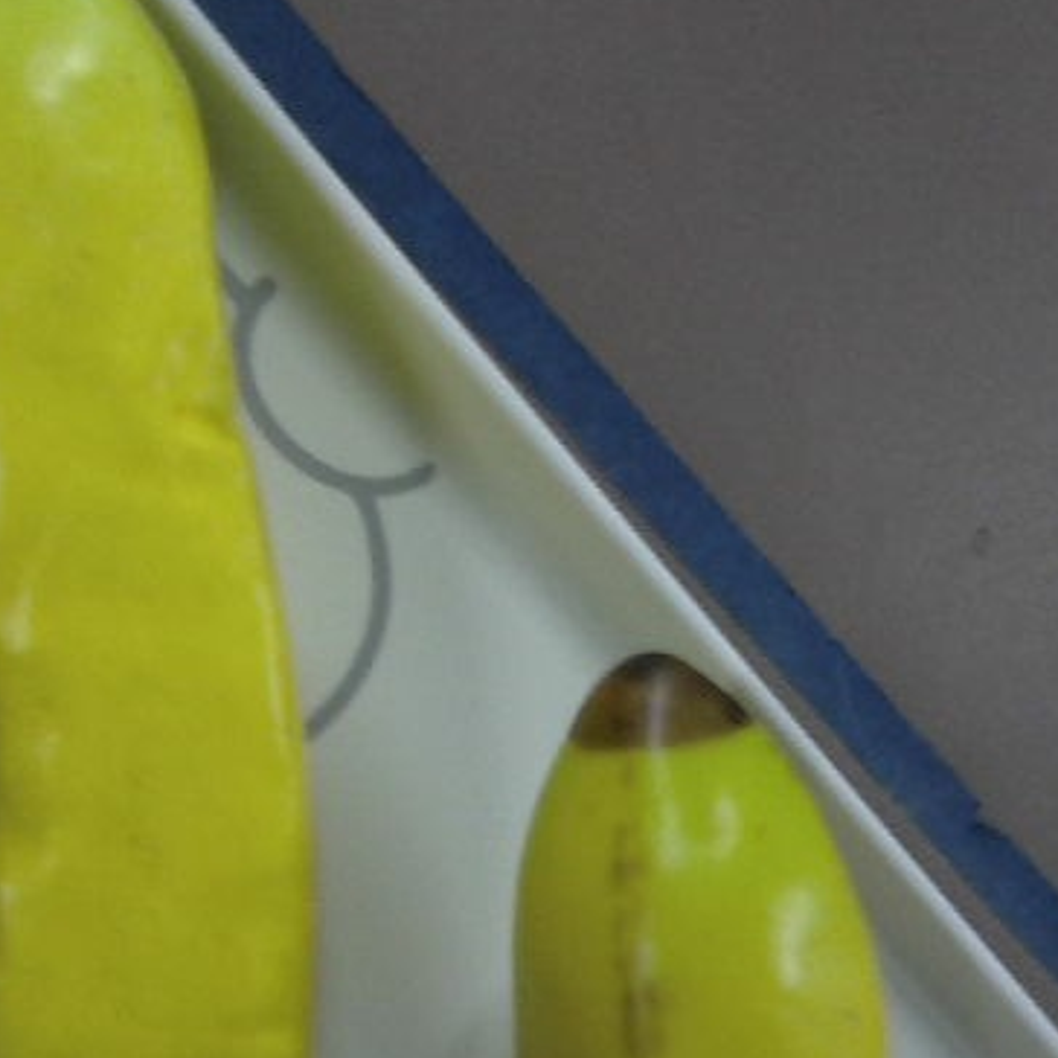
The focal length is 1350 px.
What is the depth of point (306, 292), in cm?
16.5
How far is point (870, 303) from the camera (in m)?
0.197
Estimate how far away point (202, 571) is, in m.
0.134
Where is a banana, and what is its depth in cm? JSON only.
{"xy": [696, 972], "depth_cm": 11.7}
